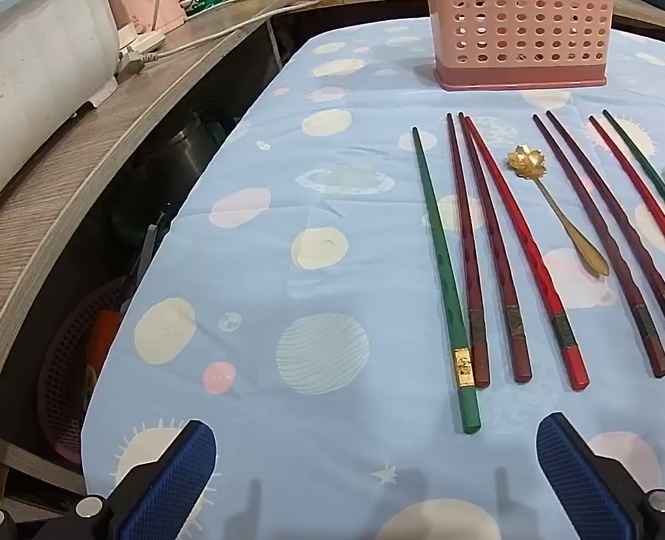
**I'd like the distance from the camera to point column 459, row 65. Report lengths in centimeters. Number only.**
33

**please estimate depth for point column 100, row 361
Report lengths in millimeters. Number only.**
374

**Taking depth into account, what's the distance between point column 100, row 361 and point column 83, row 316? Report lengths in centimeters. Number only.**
22

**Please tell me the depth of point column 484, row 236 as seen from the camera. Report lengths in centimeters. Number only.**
22

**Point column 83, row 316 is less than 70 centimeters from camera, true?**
yep

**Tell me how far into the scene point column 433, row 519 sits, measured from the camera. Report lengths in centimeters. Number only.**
13

